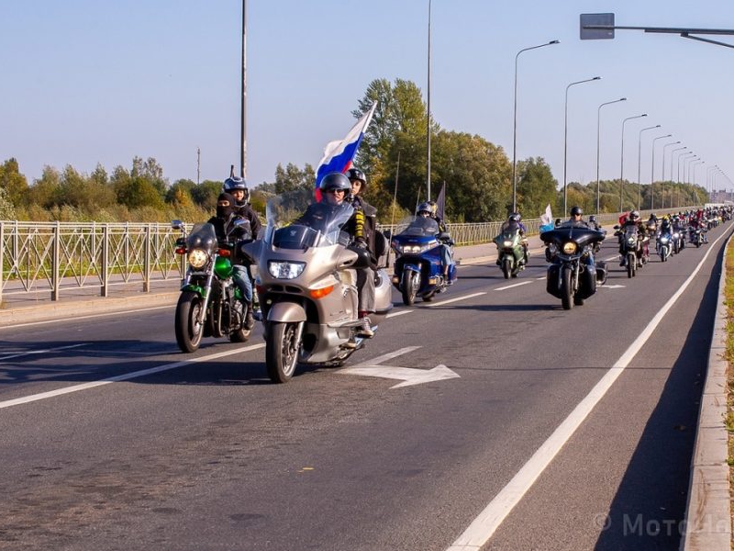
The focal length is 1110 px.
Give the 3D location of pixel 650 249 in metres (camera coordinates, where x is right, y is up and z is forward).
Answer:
(14.33, 1.32, 56.30)

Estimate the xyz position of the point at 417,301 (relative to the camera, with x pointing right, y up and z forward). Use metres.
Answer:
(0.92, -0.47, 20.22)

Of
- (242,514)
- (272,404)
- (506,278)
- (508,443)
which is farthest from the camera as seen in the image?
(506,278)

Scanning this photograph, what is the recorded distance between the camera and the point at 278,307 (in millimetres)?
9455

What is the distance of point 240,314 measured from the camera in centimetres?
1264

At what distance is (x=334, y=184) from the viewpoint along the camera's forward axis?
405 inches

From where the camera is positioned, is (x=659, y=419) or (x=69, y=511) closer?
(x=69, y=511)

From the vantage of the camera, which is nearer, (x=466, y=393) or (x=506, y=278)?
(x=466, y=393)

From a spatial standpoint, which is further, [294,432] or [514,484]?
[294,432]

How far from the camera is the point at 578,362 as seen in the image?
11.7 m

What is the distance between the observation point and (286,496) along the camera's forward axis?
19.6 feet

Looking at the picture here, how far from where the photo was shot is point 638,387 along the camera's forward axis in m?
9.99

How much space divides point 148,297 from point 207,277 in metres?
8.83

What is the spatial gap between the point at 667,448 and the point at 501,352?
533 cm

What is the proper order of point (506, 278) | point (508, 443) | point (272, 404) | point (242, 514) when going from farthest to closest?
point (506, 278) → point (272, 404) → point (508, 443) → point (242, 514)

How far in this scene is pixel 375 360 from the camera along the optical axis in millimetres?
11648

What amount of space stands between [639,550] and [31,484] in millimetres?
3284

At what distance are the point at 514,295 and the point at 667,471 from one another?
15893 mm

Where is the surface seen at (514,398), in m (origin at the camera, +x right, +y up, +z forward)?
(1.23, -1.03, 9.33)

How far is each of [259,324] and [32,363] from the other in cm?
453

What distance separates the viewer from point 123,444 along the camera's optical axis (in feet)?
24.0

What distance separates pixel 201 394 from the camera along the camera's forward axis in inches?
366

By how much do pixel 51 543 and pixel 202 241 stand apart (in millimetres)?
7057
